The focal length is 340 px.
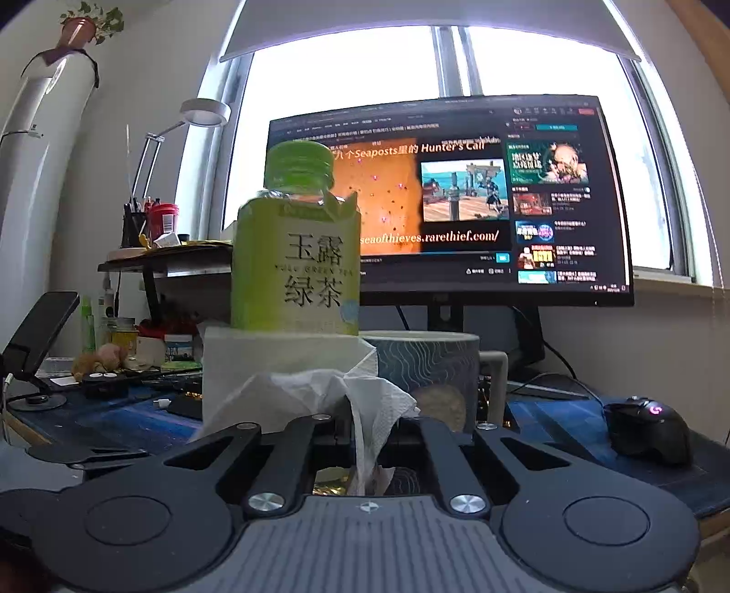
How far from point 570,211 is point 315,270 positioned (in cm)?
42.2

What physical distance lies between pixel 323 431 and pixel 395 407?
0.025 metres

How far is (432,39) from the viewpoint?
2.371 feet

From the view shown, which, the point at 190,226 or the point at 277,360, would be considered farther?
the point at 190,226

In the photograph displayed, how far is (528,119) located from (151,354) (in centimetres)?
76.1

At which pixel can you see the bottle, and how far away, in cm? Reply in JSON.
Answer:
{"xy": [297, 256], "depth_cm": 15.4}

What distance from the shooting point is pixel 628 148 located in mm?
648

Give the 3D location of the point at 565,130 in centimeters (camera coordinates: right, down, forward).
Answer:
(30.5, -29.5, 39.2)

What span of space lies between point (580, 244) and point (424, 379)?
1.261 ft

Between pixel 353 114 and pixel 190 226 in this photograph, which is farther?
pixel 190 226

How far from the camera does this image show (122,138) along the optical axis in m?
0.798

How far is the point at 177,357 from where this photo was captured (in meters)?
0.537

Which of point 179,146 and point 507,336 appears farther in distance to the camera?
point 179,146

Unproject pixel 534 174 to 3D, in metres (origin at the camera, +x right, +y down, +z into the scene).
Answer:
(0.247, -0.219, 0.421)

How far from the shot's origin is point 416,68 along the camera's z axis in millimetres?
747

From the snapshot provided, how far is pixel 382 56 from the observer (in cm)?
76.8

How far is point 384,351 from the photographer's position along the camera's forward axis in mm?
171

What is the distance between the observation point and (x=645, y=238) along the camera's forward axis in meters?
0.654
